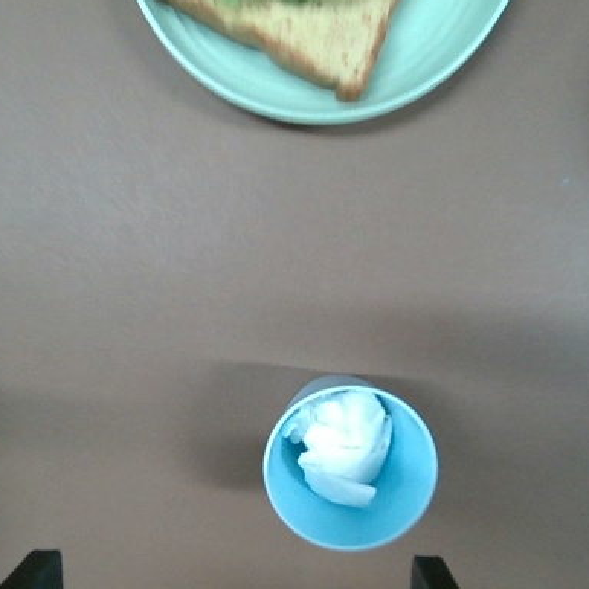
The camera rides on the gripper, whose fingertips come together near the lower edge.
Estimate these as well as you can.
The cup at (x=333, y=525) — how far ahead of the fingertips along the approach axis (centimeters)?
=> Approx. 12.2 cm.
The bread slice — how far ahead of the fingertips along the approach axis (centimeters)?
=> Approx. 14.1 cm.
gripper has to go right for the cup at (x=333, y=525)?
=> Yes.
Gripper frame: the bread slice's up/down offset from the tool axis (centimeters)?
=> Up by 20.8 cm.
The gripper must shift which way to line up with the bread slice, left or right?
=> Right.
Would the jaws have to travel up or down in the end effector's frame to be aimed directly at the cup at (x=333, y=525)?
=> Down.
